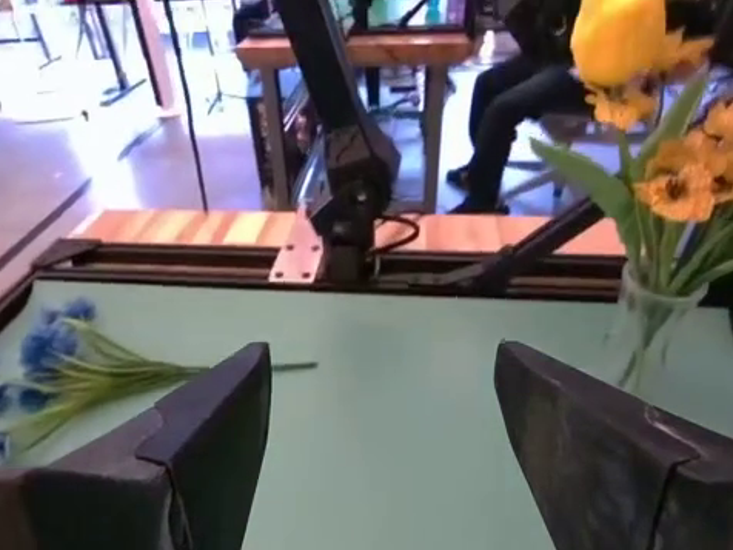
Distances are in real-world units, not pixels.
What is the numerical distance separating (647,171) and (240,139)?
3074 millimetres

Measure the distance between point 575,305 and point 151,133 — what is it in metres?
3.318

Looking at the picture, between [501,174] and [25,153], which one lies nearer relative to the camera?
[501,174]

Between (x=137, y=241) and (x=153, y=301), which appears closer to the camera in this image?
(x=153, y=301)

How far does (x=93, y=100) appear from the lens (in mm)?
3662

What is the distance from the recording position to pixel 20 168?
284.9cm

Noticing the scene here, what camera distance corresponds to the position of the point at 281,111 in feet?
5.635

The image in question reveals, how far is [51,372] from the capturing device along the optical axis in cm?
41.9

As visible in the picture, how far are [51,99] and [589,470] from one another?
4.578 m

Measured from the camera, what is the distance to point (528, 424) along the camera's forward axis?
0.091 meters

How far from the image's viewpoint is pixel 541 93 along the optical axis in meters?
1.823

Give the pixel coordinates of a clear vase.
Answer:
(645, 325)

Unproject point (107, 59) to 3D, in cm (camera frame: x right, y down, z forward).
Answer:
(-216.7, -180.0, 403.0)

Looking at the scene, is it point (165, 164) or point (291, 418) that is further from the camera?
point (165, 164)

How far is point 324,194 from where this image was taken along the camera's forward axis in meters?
0.482

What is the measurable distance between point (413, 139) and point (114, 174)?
5.553 feet

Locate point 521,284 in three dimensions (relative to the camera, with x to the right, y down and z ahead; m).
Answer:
(0.156, 0.010, 0.517)

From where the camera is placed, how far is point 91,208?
243.4cm
